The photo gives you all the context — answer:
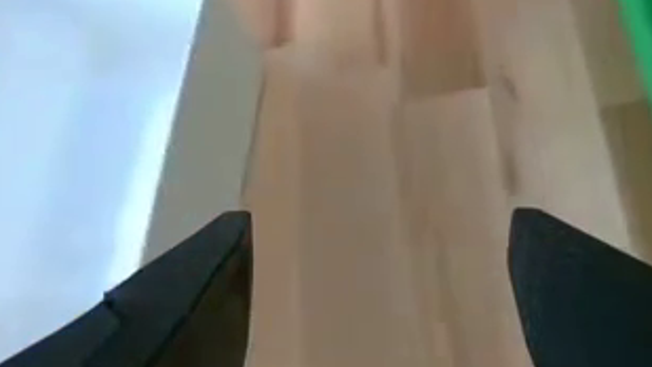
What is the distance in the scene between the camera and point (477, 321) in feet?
0.896

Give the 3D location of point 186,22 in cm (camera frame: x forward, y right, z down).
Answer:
(36.5, -7.6, -8.8)

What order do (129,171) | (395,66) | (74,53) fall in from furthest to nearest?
(74,53)
(129,171)
(395,66)

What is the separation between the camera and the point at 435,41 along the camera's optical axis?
325 millimetres

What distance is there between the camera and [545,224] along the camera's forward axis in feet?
0.324

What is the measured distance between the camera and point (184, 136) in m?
0.260

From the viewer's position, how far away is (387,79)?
1.066ft

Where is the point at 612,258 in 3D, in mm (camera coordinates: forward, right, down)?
(86, 36, 9)

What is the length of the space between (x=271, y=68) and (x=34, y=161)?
136 millimetres

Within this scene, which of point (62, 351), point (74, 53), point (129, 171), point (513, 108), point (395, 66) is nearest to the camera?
point (62, 351)

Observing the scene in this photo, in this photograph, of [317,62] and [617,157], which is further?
[317,62]

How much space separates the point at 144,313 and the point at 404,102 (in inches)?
10.12

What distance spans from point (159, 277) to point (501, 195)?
0.227 metres

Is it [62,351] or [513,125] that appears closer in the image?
[62,351]

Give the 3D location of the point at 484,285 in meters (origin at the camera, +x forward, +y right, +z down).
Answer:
(0.277, 0.063, 0.040)

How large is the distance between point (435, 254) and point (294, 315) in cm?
6.5

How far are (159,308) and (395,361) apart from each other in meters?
0.217

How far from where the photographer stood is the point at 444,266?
11.20 inches

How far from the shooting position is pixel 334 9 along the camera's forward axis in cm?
34.9

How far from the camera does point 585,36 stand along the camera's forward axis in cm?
30.2

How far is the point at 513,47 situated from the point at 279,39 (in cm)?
11.9

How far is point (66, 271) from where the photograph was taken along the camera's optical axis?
0.338m

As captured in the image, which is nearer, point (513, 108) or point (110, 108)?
point (513, 108)
